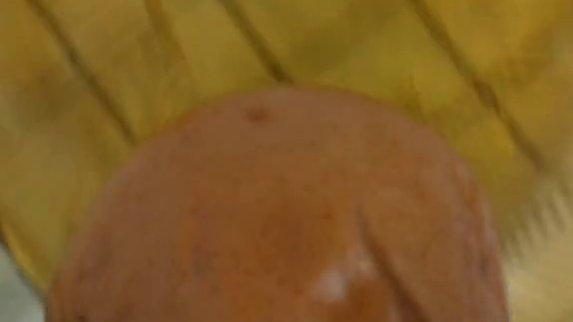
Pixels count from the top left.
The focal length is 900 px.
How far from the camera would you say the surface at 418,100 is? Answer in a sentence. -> It's about 273 millimetres away.
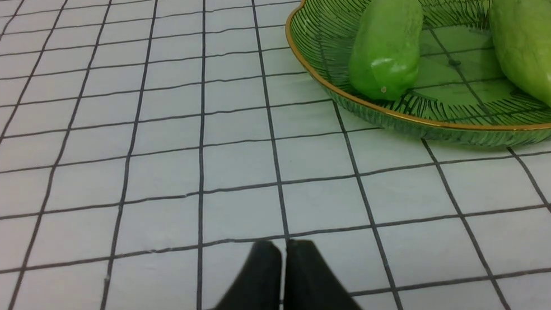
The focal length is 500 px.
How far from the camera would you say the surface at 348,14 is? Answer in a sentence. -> It's about 430 millimetres away.
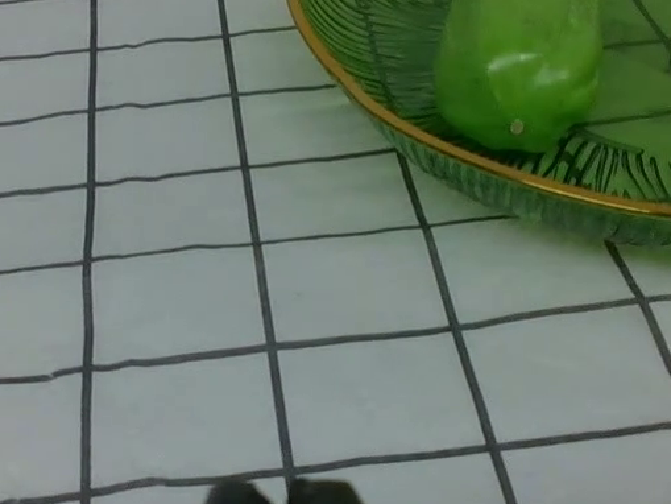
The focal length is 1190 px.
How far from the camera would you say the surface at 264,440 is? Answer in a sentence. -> It's about 280 millimetres away.
